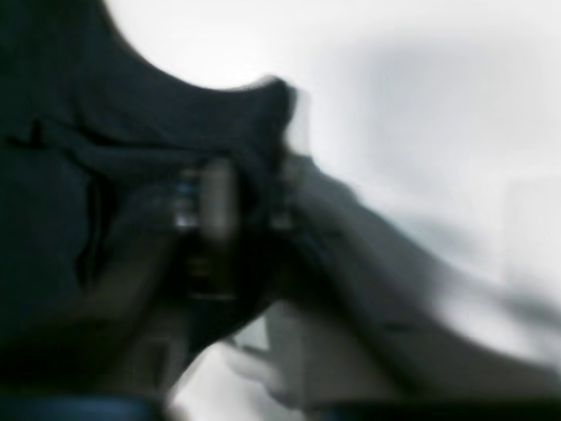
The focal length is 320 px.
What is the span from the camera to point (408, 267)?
98 millimetres

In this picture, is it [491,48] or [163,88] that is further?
[163,88]

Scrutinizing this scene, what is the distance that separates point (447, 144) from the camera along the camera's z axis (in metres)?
0.091

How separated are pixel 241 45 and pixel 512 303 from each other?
0.368 ft

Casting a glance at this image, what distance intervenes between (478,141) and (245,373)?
0.358ft

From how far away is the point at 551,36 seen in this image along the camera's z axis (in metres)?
0.082

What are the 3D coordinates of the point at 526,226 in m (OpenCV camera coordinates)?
(0.061, 0.004, 0.087)

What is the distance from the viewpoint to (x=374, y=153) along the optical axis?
0.323ft

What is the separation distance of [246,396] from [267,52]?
0.416ft

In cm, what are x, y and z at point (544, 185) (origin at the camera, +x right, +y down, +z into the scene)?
(6.3, -0.6, 8.5)

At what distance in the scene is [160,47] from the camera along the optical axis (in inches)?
4.75

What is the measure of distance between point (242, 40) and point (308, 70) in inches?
1.08

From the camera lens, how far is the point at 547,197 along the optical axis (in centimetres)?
8.5

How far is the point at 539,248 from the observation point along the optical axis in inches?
3.39

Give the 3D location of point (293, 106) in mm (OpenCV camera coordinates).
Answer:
(4, -34, 105)

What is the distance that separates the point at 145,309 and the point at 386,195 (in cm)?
7.3

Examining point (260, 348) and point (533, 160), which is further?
point (260, 348)

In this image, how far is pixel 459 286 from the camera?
9.4 cm

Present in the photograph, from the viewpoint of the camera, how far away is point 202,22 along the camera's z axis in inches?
4.55

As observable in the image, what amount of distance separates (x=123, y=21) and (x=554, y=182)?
158 mm
